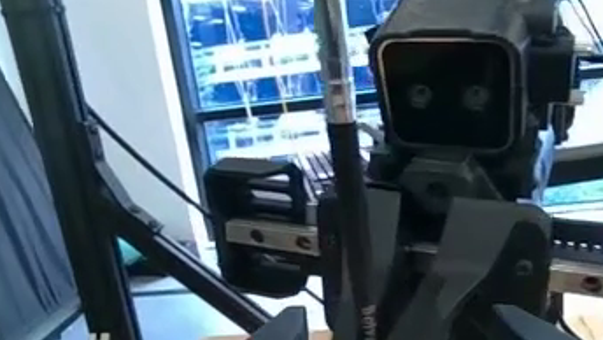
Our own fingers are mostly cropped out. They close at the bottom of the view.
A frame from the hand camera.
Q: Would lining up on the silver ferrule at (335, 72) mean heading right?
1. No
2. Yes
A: 1
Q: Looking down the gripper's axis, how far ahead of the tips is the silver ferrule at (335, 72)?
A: 0.5 in
